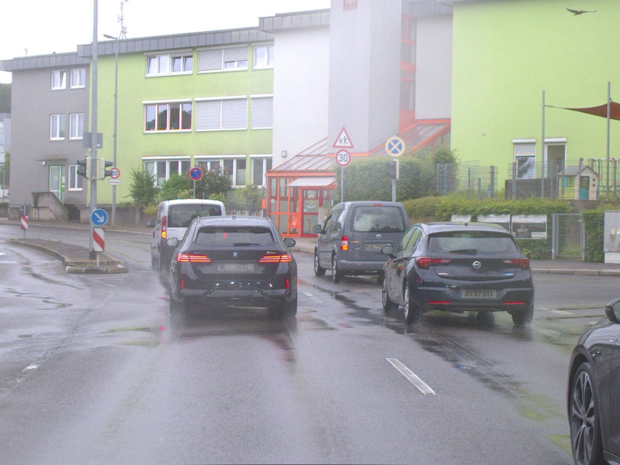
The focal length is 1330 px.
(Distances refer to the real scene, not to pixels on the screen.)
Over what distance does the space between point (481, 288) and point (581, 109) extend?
128 feet

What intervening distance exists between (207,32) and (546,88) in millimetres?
24423

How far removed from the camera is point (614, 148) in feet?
178

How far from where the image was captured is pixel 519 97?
57117 millimetres

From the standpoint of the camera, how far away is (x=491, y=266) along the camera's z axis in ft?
58.3

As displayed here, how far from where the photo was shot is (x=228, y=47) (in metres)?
73.7

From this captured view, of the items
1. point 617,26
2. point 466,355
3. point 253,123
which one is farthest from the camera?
point 253,123

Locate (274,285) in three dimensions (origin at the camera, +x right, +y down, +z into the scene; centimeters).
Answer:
(-50, 74, 1865)

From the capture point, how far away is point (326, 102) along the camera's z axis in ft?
218

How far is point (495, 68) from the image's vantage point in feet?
189

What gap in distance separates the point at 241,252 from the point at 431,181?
3008cm

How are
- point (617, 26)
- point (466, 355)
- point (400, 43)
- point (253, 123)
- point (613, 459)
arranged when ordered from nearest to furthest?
point (613, 459) → point (466, 355) → point (617, 26) → point (400, 43) → point (253, 123)

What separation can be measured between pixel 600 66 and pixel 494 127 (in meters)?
5.39

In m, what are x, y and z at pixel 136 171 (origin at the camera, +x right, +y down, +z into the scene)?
(-10.17, -3.55, 77.85)

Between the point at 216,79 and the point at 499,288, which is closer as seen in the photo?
the point at 499,288

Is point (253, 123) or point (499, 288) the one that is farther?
point (253, 123)

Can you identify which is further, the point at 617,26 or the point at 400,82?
the point at 400,82

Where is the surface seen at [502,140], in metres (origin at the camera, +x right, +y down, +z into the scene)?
(8.32, -3.96, 57.55)

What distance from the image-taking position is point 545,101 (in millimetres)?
56280

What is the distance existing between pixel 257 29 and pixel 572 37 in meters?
21.5

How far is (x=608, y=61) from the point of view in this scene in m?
54.7

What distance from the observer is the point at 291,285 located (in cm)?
1874

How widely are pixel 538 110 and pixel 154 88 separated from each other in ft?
91.7
